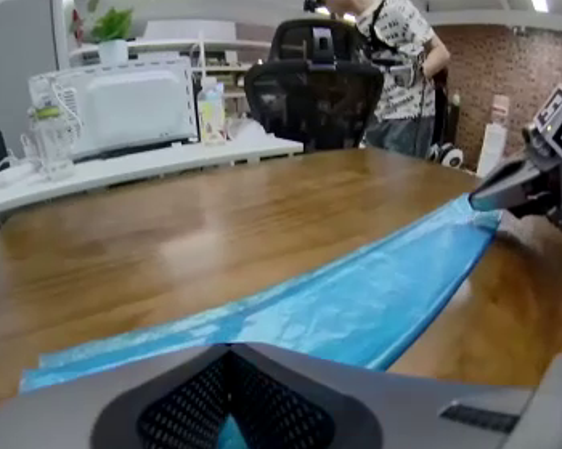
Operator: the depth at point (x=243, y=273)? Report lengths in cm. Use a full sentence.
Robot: In this image, the depth of point (x=243, y=273) is roughly 21.3 centimetres.
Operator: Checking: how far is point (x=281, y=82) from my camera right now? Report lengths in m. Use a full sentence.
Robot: The estimated depth of point (x=281, y=82) from the camera is 0.774 metres.
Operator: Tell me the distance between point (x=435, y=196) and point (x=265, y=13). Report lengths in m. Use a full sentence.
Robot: Point (x=265, y=13) lies at a distance from point (x=435, y=196) of about 4.239 metres.
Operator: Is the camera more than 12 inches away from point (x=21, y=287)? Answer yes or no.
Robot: no
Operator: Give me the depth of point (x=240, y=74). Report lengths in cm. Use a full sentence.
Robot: The camera is separated from point (x=240, y=74) by 323.9 centimetres.
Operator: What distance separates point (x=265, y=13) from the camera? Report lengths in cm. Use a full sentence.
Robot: Point (x=265, y=13) has a depth from the camera of 312.0 centimetres.
